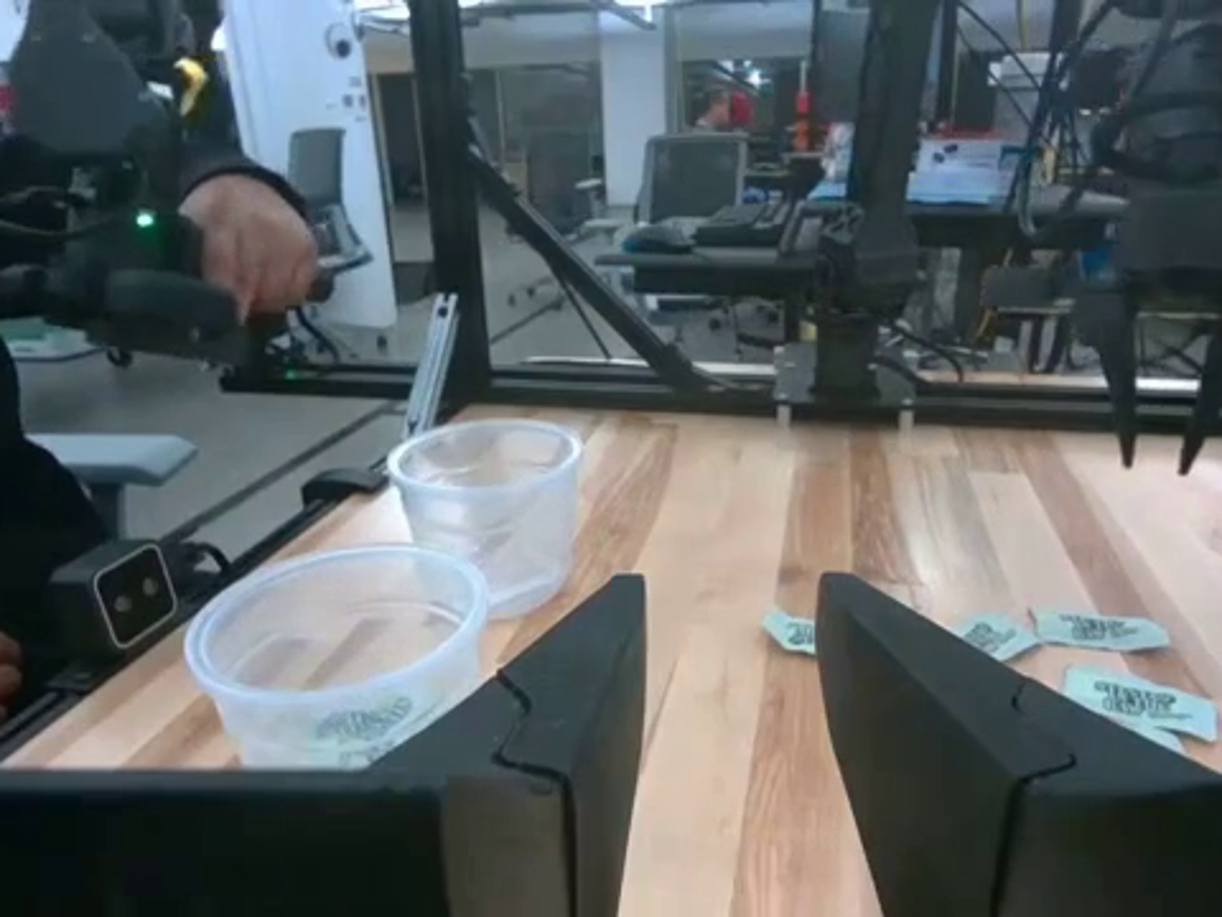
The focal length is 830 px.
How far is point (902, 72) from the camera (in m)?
0.618
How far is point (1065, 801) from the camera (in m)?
0.052
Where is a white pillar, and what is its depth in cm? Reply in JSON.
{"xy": [637, 54], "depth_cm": 386.3}
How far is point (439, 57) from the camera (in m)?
0.688
